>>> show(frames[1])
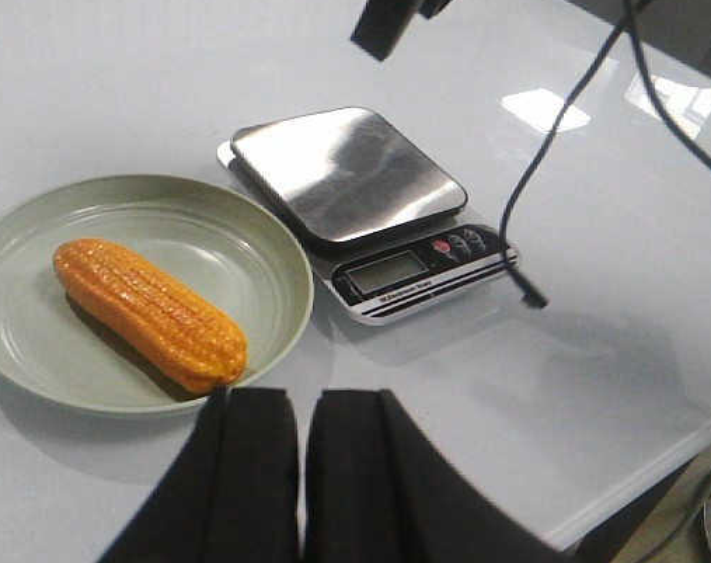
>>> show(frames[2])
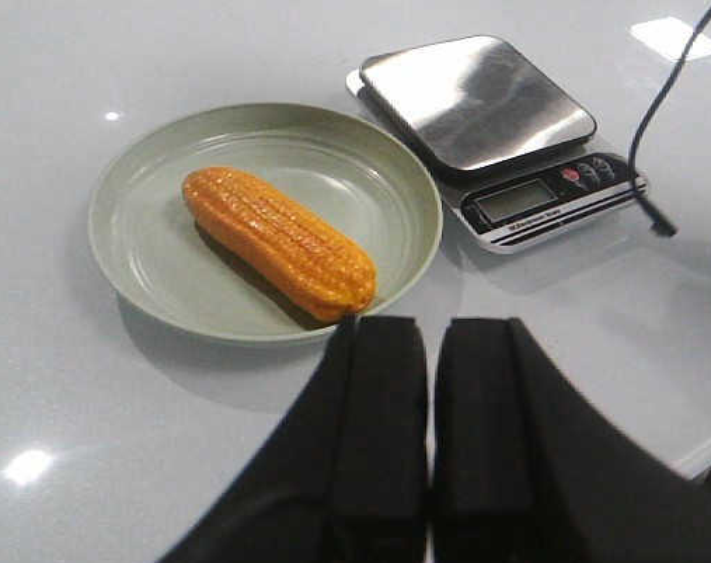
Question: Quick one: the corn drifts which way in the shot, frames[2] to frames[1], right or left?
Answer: Left

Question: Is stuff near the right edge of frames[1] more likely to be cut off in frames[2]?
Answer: Yes

